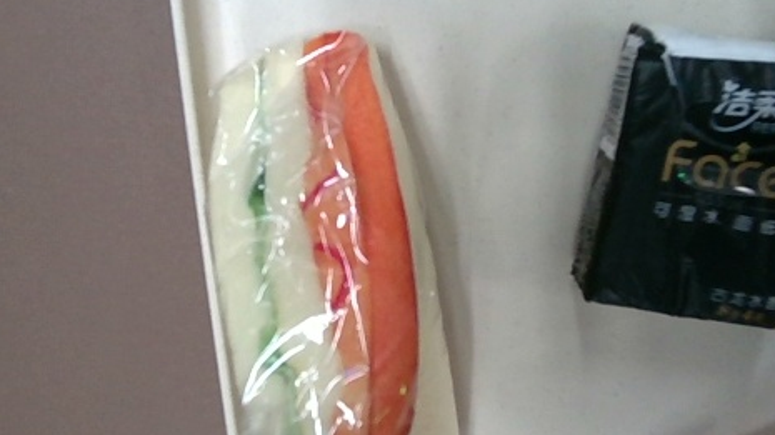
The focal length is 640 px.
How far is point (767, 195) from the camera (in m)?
0.157
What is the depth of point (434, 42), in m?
0.184
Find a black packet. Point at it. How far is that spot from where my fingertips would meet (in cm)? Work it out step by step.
Where the fingertips would meet: at (338, 423), depth ≈ 15.5 cm
Black packet: at (722, 130), depth ≈ 15.5 cm
Forward = object depth - fingertip depth = 15.5 - 15.5 = 0.0 cm
Right of the fingertips ≈ 9.3 cm
Down from the fingertips ≈ -7.1 cm
Straight-line distance = sqrt(forward^2 + right^2 + down^2) = sqrt(0.0^2 + 9.3^2 + (-7.1)^2) = 11.7 cm
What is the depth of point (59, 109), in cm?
20.3
